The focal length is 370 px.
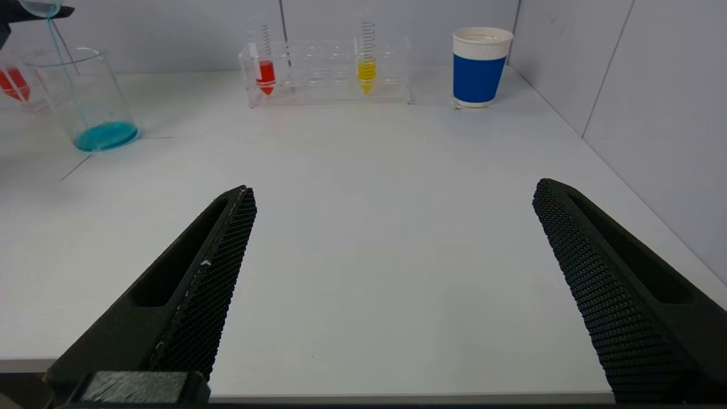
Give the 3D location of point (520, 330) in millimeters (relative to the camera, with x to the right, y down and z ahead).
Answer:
(98, 77, 235)

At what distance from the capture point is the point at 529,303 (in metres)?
0.251

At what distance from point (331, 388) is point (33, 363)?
0.188 metres

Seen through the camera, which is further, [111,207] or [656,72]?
[111,207]

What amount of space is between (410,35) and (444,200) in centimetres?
42.1

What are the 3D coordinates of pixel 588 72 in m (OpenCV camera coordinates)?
(0.253, -0.156, 0.418)

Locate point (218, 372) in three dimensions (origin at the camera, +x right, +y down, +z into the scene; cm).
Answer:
(-8.8, 9.7, 21.8)

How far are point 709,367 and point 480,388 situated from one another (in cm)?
16.2

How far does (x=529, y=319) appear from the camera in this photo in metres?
0.241

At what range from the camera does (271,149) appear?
431 mm

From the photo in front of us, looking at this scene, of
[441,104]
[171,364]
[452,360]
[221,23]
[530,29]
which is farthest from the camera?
[221,23]

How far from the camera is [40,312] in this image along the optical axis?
0.257m

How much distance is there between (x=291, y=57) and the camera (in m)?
0.669

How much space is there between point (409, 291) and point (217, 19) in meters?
0.600

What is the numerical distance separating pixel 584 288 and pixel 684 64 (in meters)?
0.309

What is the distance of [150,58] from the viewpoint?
2.196 feet

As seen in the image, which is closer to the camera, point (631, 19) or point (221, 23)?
point (631, 19)

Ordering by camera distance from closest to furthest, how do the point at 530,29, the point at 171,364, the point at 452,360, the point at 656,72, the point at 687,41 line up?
1. the point at 171,364
2. the point at 452,360
3. the point at 687,41
4. the point at 656,72
5. the point at 530,29

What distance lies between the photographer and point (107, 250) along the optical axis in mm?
304

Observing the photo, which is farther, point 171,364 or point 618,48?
point 618,48

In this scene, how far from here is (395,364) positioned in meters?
0.219

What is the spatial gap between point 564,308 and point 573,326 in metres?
0.014

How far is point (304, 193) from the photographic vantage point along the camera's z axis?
36.1 cm
